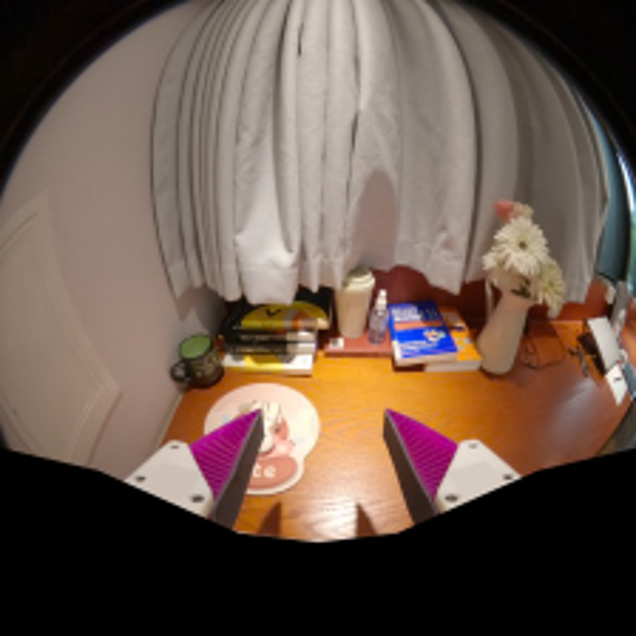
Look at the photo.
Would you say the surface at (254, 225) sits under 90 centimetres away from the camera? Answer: yes
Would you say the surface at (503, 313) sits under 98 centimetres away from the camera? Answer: yes
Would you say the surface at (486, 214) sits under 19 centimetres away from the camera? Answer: no
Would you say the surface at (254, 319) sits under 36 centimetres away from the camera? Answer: no
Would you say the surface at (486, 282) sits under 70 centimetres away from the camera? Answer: yes
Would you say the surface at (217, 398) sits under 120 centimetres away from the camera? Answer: yes
